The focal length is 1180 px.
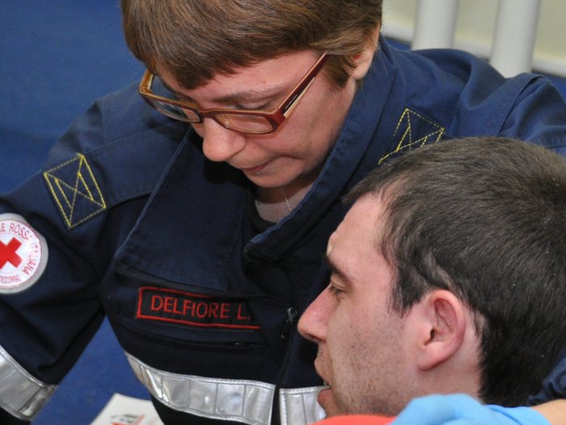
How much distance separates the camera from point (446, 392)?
107cm

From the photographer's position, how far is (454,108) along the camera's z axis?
1.44m

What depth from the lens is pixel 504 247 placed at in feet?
3.36

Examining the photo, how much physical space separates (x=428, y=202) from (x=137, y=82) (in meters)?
0.55

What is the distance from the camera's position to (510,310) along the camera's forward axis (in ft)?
3.37

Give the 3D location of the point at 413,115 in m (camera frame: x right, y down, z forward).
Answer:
(0.15, -0.11, 1.39)

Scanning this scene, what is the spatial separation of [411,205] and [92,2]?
3829 mm

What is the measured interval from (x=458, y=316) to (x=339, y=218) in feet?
1.30

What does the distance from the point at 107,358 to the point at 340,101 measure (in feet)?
4.13

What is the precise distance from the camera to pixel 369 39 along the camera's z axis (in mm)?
1296

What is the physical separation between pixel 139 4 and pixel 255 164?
213mm

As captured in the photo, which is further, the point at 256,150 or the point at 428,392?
the point at 256,150

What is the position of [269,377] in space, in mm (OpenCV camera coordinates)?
(-17, 214, 1528)

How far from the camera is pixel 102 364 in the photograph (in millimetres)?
2412

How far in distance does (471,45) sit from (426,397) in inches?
146

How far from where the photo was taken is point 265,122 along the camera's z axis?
1.26m

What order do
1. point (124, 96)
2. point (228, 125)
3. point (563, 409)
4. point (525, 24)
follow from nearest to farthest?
point (563, 409), point (228, 125), point (124, 96), point (525, 24)

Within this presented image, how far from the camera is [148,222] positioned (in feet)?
4.65

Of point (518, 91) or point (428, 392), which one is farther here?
point (518, 91)

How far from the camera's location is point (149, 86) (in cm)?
133

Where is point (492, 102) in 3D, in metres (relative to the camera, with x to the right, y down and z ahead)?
(0.25, -0.13, 1.38)

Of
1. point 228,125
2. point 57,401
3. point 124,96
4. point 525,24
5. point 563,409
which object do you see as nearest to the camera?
point 563,409

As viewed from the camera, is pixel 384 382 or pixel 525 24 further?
pixel 525 24
